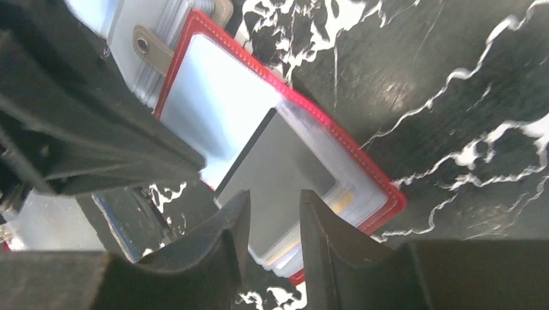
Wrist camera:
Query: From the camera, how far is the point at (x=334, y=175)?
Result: About 16.3 centimeters.
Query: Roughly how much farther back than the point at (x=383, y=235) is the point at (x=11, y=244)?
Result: About 53.9 centimeters.
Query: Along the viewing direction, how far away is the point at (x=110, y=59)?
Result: About 28.7 centimeters.
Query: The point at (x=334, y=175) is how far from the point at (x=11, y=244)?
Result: About 84.3 centimeters.
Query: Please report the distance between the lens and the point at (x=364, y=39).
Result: About 15.8 centimeters.
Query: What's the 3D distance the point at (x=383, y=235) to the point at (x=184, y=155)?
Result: About 12.1 centimeters.
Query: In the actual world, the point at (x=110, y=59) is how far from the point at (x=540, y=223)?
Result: About 31.7 centimeters.
